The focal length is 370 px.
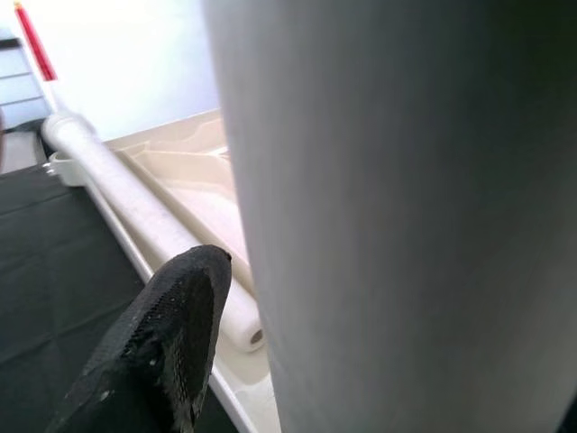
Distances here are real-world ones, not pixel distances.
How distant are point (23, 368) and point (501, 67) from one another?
0.995ft

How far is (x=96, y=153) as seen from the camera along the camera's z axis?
0.376 meters

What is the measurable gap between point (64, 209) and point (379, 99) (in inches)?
17.35

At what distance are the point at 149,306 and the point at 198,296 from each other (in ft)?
0.037

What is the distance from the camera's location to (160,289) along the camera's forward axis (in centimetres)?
7.3

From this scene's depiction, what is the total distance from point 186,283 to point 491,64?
7.9 centimetres

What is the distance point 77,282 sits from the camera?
309 millimetres

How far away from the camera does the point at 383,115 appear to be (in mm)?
87

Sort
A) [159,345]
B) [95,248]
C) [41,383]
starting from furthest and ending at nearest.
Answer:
[95,248]
[41,383]
[159,345]

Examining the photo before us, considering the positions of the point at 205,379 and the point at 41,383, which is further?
the point at 41,383

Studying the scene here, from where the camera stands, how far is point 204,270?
0.082 metres

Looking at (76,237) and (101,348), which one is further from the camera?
(76,237)

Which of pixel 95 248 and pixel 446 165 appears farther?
pixel 95 248

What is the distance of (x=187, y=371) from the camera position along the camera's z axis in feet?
0.229

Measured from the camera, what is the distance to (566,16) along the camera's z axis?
0.073 m

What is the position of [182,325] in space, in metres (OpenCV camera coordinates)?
(-0.019, 0.020, 0.069)

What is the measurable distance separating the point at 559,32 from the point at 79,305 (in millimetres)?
322

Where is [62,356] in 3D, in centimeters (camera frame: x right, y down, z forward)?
(-15.1, 9.2, 24.8)

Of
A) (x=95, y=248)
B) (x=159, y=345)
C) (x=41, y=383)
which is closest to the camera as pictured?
(x=159, y=345)

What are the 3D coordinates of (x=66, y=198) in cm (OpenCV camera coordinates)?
(-27.1, -2.6, 45.1)

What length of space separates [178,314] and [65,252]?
34.2 cm

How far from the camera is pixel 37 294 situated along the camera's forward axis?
0.996ft

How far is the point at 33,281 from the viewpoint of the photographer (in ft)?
1.043
